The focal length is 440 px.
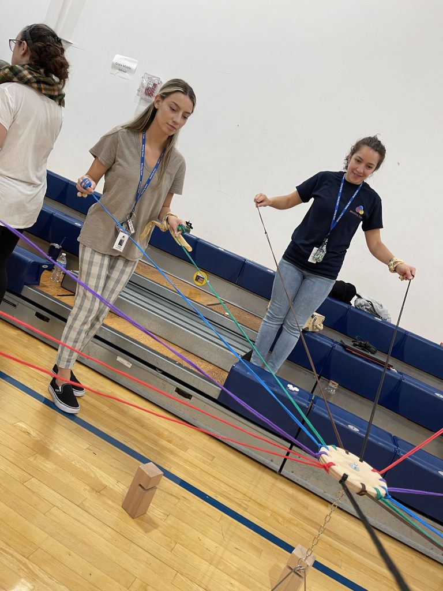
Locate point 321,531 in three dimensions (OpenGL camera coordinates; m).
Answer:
(0.30, -0.71, -1.33)

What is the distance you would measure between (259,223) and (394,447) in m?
2.84

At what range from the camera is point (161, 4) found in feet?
15.5

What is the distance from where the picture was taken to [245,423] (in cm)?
243

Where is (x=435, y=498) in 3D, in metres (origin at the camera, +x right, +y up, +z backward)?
(1.08, -1.03, -2.21)

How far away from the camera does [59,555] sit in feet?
4.37

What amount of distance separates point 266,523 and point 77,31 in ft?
17.8

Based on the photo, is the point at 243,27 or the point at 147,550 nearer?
the point at 147,550

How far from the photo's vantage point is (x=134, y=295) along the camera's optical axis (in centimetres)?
340

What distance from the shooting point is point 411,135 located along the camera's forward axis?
406 centimetres

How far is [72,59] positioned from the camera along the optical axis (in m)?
5.06

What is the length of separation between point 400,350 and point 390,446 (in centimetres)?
148

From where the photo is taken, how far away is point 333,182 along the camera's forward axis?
7.57 feet

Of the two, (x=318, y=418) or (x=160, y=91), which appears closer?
(x=160, y=91)

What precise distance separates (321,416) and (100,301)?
128cm

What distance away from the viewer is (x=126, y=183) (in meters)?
1.86

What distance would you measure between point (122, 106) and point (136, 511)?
14.9ft

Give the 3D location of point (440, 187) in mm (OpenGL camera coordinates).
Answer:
(2015, 990, -4023)

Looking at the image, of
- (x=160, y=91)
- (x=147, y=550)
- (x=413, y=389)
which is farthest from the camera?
(x=413, y=389)

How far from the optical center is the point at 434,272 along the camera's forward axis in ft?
13.4

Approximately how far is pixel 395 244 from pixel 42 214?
317 cm

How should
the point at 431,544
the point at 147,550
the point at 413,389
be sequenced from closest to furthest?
1. the point at 147,550
2. the point at 431,544
3. the point at 413,389

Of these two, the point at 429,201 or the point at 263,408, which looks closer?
the point at 263,408
